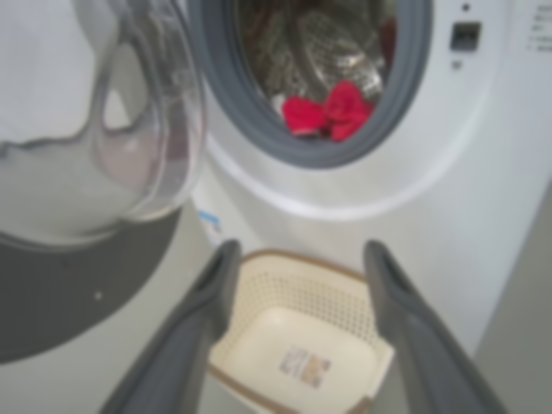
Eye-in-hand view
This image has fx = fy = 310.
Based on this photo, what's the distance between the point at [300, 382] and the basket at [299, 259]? 20.2 centimeters
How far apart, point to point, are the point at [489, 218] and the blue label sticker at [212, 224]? 54.3 centimeters
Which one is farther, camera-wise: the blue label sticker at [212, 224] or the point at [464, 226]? The blue label sticker at [212, 224]
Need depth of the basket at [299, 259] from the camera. 54.0 centimeters
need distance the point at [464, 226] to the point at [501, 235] 3.6 centimeters
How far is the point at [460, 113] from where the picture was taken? 29.5 centimeters
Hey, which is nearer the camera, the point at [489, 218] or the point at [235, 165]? The point at [489, 218]
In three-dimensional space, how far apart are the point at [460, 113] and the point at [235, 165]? 36.4 centimeters
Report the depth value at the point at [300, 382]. 49.4 centimeters
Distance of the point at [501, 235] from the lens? 31.3 centimeters
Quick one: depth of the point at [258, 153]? 51.4 centimeters
